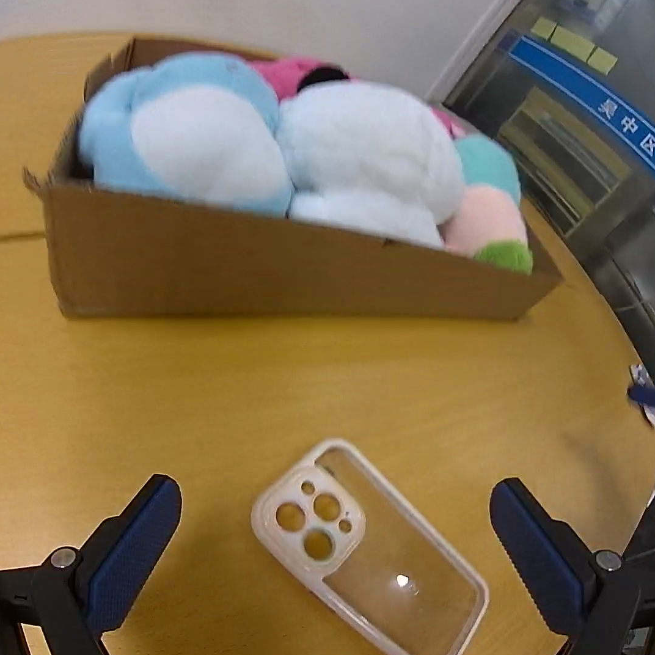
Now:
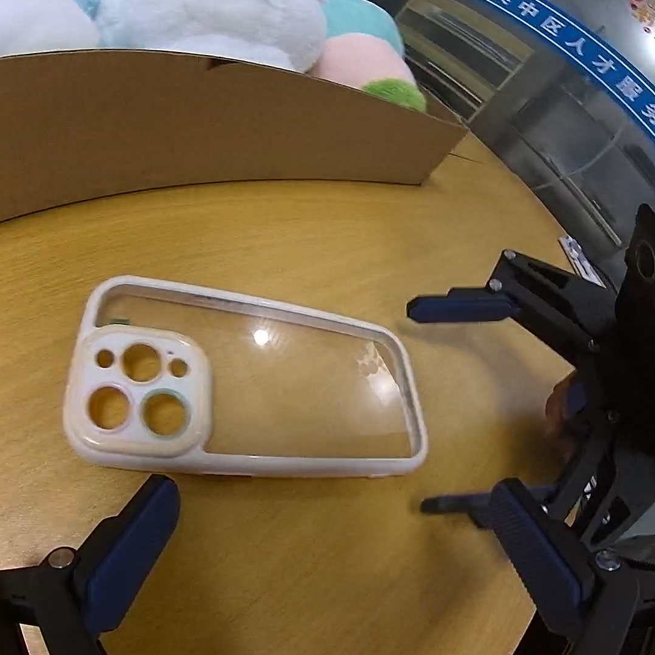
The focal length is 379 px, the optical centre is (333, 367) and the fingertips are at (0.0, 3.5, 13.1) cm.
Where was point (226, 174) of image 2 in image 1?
[369, 309]
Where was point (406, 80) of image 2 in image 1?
[519, 239]
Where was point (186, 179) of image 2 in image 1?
[340, 310]
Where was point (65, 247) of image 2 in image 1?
[247, 355]
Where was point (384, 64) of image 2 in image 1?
[504, 222]
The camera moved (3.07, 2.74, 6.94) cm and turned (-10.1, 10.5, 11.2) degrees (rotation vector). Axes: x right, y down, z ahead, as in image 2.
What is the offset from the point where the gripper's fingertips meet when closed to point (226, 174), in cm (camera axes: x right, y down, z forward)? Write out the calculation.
In image 1: (369, 309)
Lens distortion: too large to triangulate
Estimated depth ≈ 17.7 cm
Right of the camera ≈ -5.7 cm
Down from the camera ≈ -10.3 cm
From the fingertips = (right, down, depth) − fingertips = (-5.7, -10.3, 17.7) − (0.0, 3.5, 13.1) = (-5.7, -13.8, 4.6) cm
Would closing now pinch that exact spot? no
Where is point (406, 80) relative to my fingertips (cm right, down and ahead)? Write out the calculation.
In image 1: (519, 239)
Lens distortion: too large to triangulate
Estimated depth ≈ 20.9 cm
Right of the camera ≈ 5.2 cm
Down from the camera ≈ -20.5 cm
From the fingertips = (right, down, depth) − fingertips = (5.2, -20.5, 20.9) − (0.0, 3.5, 13.1) = (5.2, -24.0, 7.8) cm
Would closing now pinch that exact spot? no
